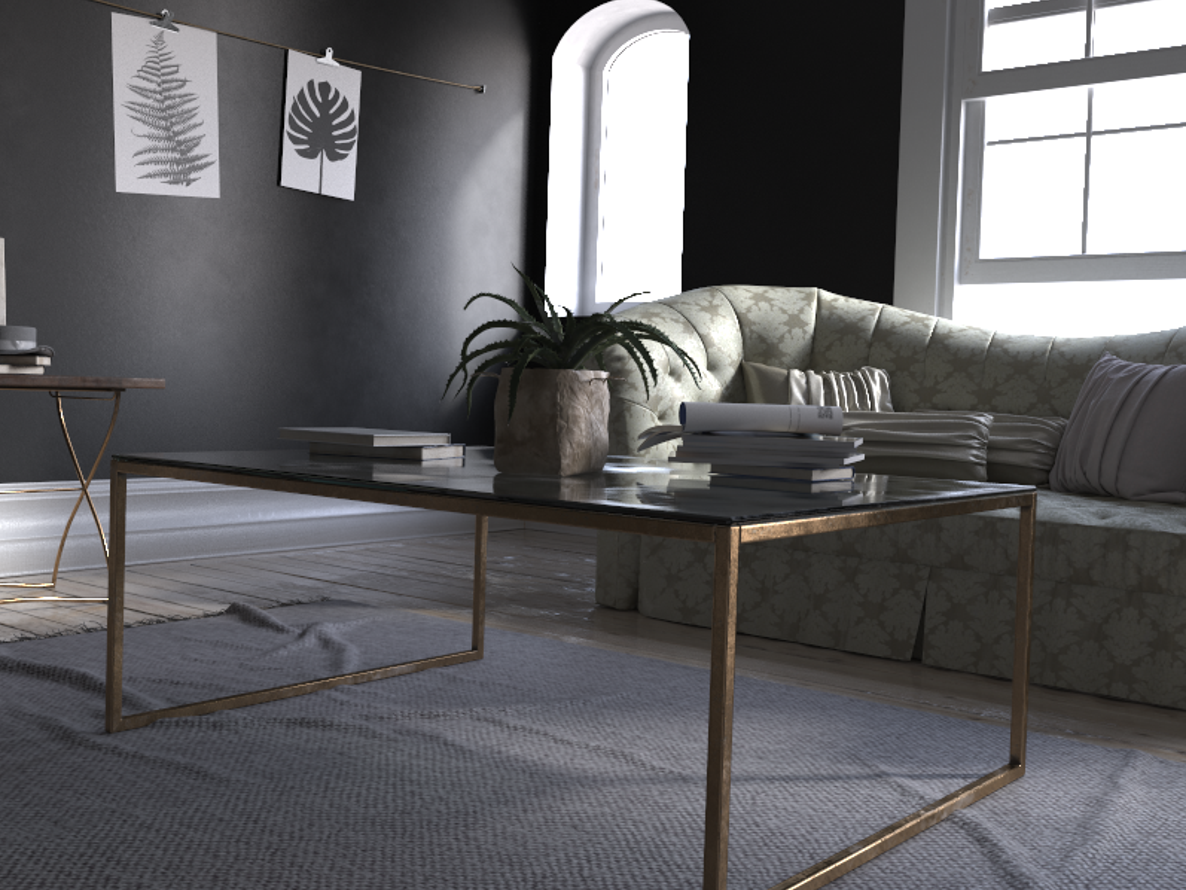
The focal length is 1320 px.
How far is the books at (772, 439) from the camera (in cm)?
256.4
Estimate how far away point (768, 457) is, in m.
2.575
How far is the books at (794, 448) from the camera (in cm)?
257.1
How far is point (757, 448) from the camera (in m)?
2.583
